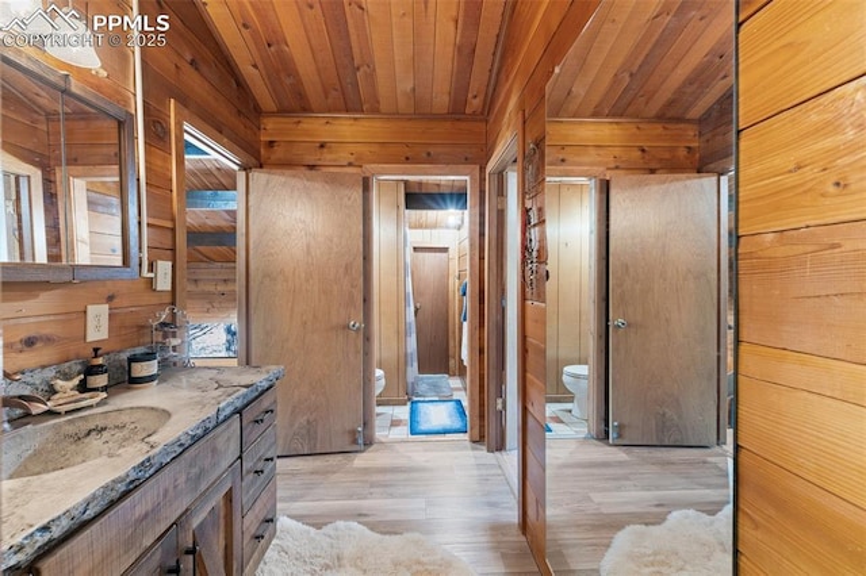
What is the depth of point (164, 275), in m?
1.612
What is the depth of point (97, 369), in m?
1.199
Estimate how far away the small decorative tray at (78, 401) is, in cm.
106.8
